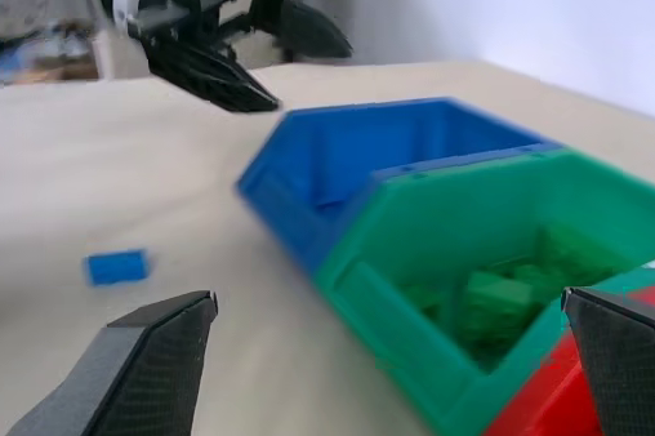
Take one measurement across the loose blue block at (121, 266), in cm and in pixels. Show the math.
Actual span ≈ 3.5 cm
Endpoints: (86, 272), (149, 263)
Span in the image = √((149 - 86)² + (272 - 263)²) = 64 px
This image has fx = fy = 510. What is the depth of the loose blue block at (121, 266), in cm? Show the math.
Distance = focal length · actual span / span in the image = 510 · 3.5 / 64 = 27.9 cm
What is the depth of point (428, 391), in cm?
20.1
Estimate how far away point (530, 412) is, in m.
0.170
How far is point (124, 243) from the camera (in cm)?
32.9
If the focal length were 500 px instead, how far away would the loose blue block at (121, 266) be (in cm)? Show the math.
Distance = focal length · actual span / span in the image = 500 · 3.5 / 64 = 27.3 cm
